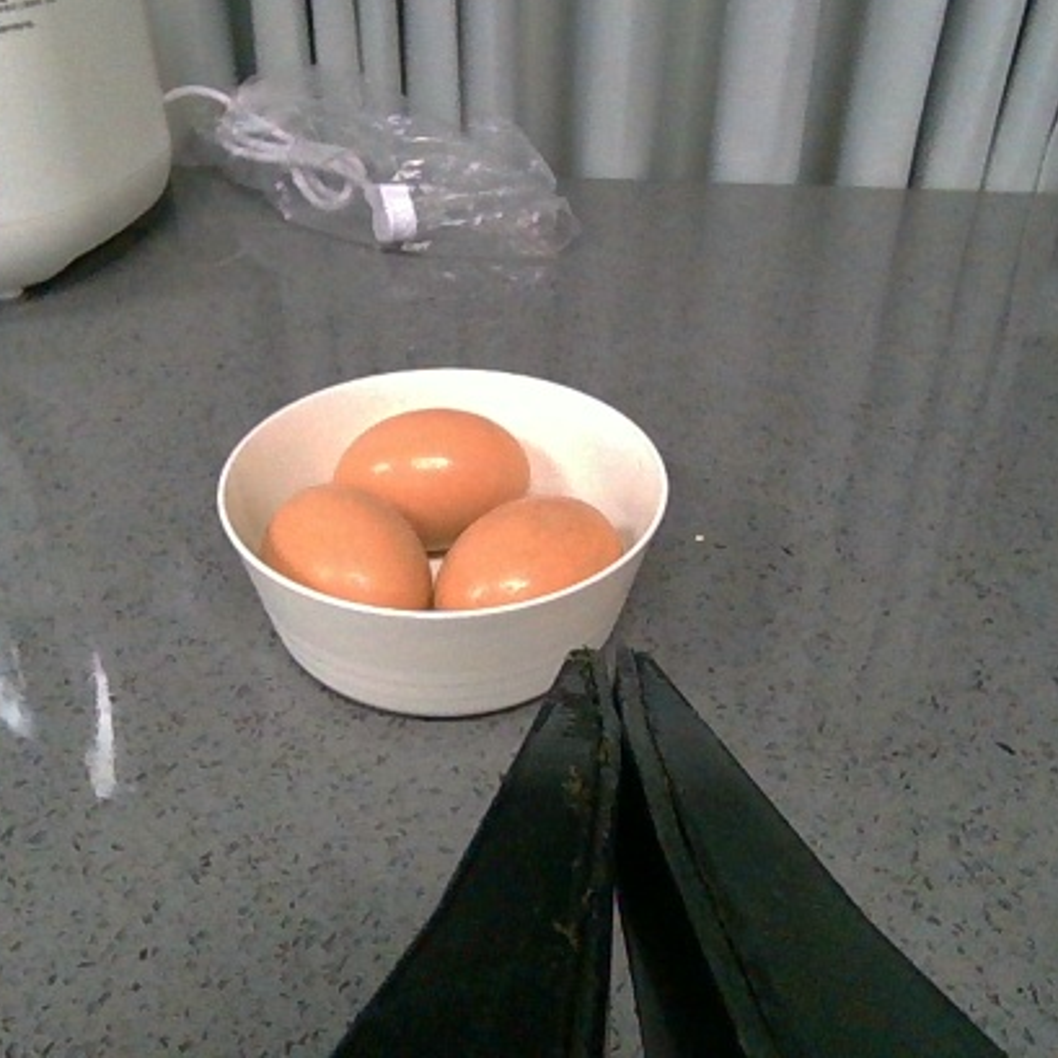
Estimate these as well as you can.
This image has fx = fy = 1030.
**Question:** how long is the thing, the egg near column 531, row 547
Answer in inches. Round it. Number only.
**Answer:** 2

